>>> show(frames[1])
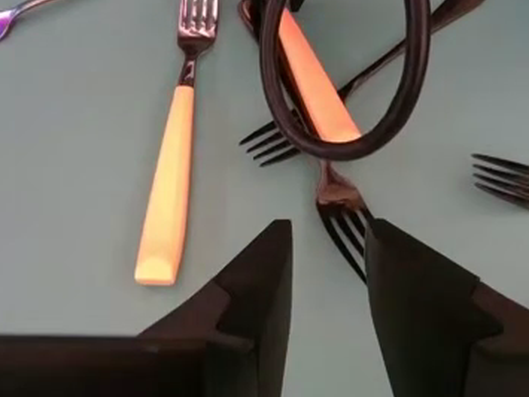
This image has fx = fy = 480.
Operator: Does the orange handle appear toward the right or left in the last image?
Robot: Left
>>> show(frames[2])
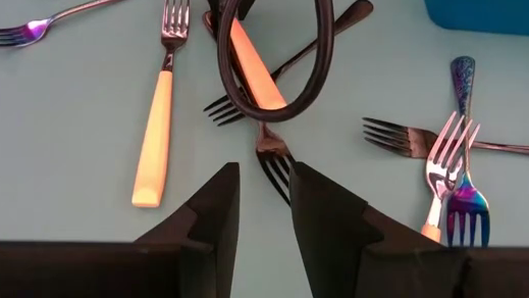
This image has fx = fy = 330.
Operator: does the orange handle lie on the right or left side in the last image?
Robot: Left
